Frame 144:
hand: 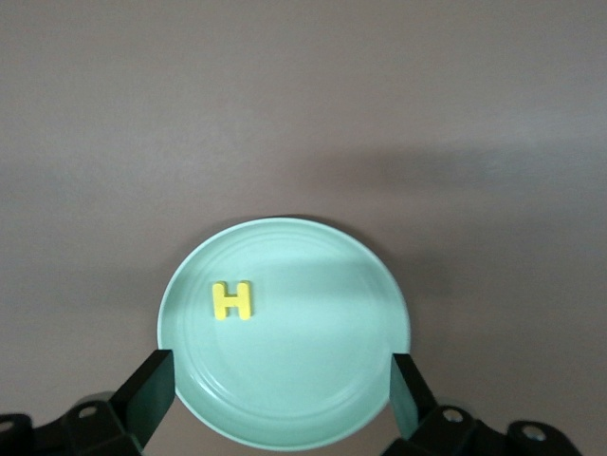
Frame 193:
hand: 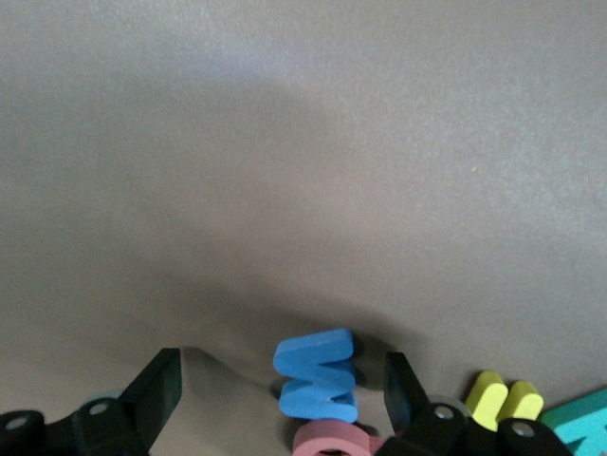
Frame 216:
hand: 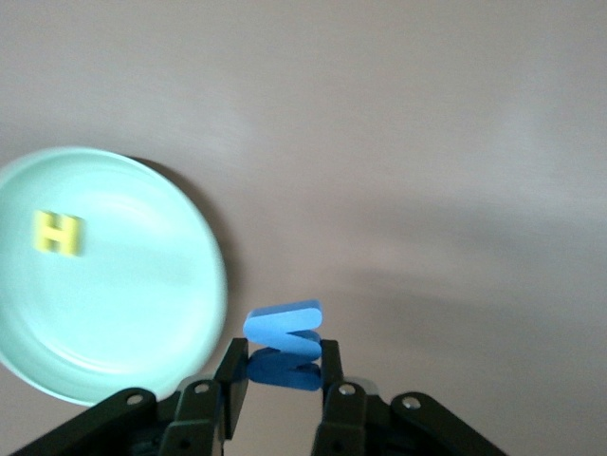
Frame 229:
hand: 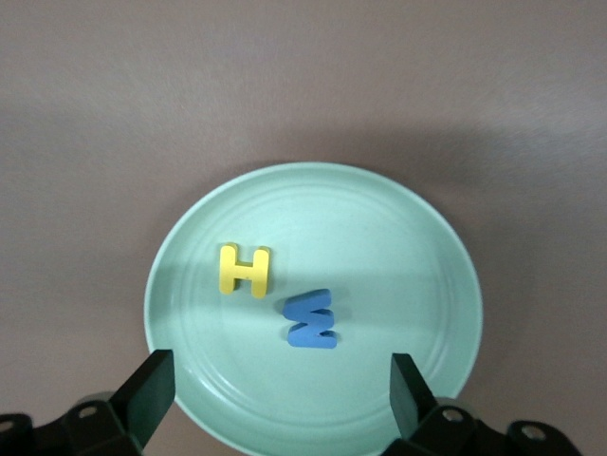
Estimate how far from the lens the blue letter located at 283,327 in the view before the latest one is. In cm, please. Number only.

14.6

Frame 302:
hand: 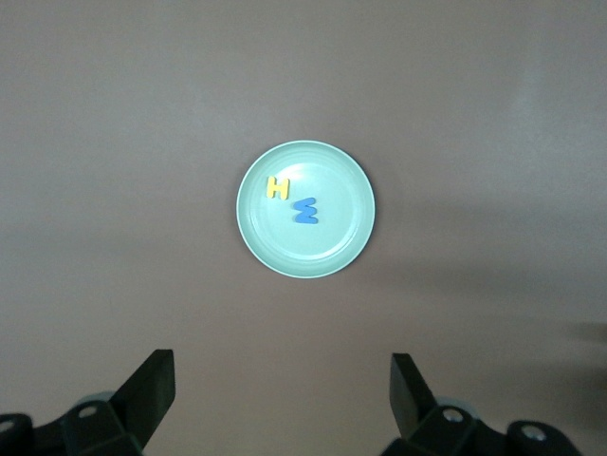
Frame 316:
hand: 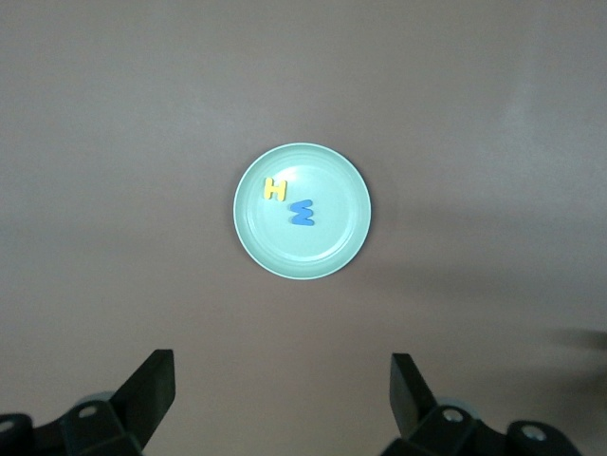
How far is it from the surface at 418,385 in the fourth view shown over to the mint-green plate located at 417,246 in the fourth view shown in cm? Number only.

10.8

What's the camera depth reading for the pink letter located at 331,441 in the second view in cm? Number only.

14.3

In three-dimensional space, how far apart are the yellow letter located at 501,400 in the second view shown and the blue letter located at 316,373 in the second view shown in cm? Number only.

7.2

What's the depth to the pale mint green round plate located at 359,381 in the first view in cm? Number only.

31.2

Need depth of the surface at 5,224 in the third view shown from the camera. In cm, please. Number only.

28.2

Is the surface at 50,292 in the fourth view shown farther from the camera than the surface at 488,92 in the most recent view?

nope

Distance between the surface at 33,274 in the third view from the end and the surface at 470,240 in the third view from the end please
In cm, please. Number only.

28.5

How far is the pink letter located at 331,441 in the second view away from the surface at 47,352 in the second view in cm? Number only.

12.5

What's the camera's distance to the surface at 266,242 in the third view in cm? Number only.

28.7

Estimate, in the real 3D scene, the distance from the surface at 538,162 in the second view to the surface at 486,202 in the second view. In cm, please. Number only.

2.1

